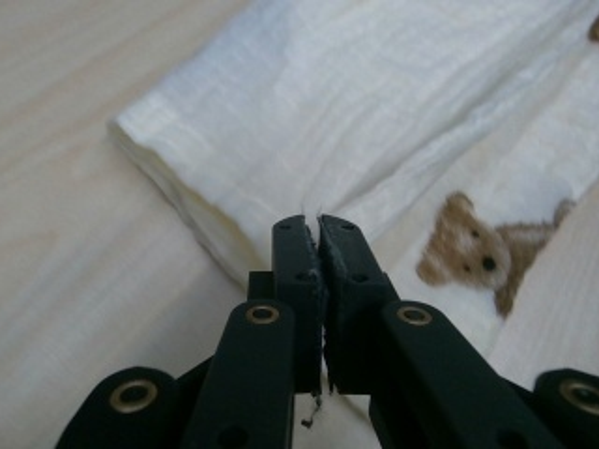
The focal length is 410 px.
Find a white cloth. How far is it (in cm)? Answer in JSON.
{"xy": [352, 107], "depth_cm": 16.9}
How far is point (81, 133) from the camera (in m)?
0.16
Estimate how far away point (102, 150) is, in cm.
15.4
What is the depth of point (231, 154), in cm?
15.6
